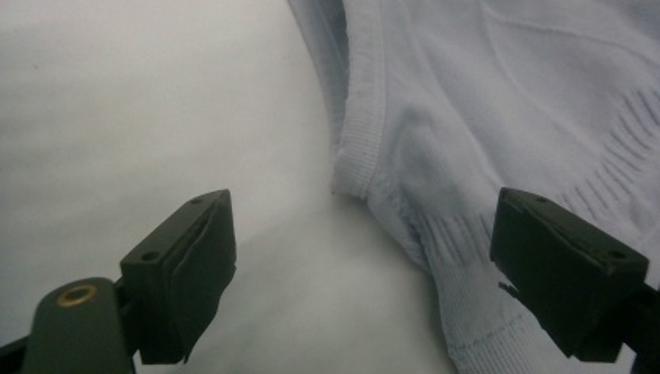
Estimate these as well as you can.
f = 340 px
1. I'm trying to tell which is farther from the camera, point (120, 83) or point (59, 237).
Point (120, 83)
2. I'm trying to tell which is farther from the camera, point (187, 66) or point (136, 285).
Point (187, 66)
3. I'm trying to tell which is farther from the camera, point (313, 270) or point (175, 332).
Point (313, 270)
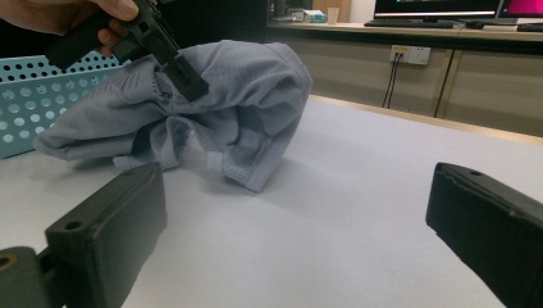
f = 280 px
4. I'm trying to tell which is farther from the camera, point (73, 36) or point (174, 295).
Point (73, 36)
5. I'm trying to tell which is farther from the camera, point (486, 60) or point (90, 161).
Point (486, 60)
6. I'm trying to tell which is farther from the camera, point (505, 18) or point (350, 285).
Point (505, 18)
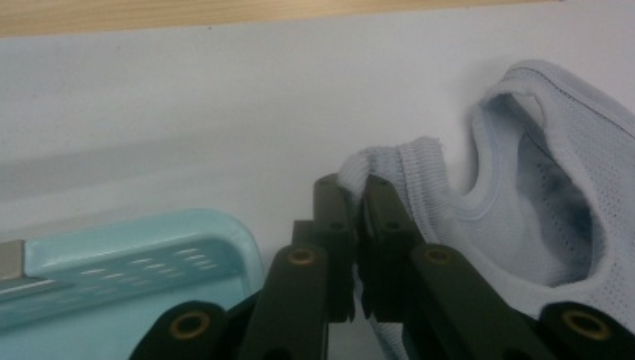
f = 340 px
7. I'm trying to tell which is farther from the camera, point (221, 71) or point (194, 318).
Point (221, 71)
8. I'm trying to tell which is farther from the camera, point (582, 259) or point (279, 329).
Point (582, 259)
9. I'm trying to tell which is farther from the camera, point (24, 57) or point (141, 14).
Point (141, 14)
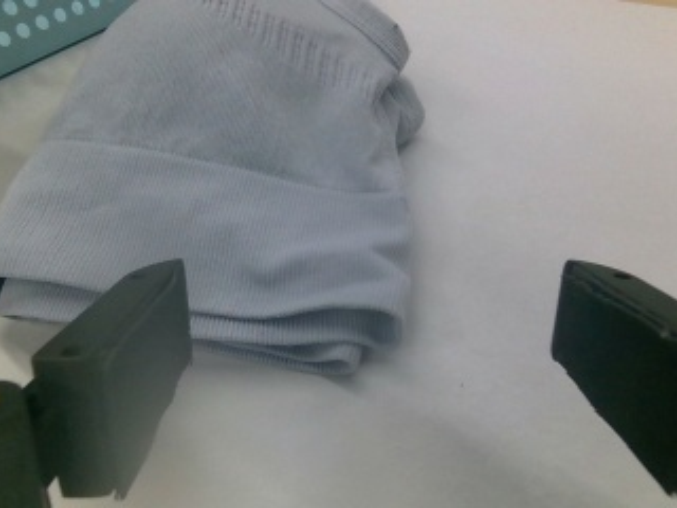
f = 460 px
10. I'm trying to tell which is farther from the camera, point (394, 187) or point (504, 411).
Point (394, 187)
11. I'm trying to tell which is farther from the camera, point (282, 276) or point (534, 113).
Point (534, 113)
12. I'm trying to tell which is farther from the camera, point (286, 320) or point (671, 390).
Point (286, 320)
